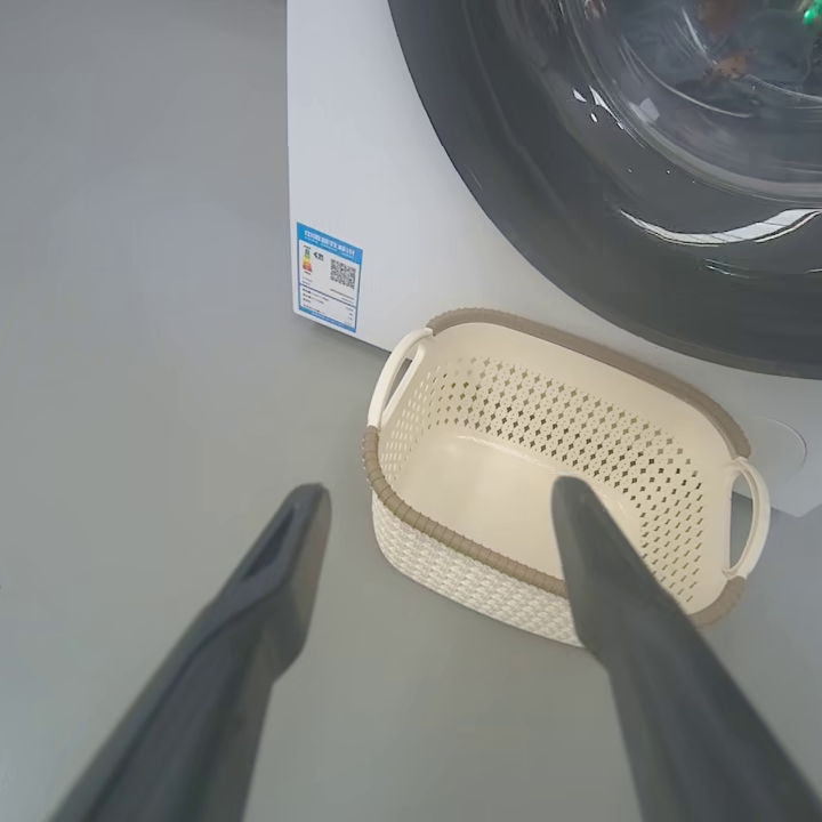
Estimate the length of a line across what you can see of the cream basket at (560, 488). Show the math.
Actual span ≈ 23.5 cm
Opposite edges: (507, 623), (615, 352)
Span in the image = sqrt((615 - 507)^2 + (623 - 352)^2) = 292 px
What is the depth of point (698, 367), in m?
0.458
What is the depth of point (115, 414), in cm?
48.4
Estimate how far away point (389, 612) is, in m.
0.431
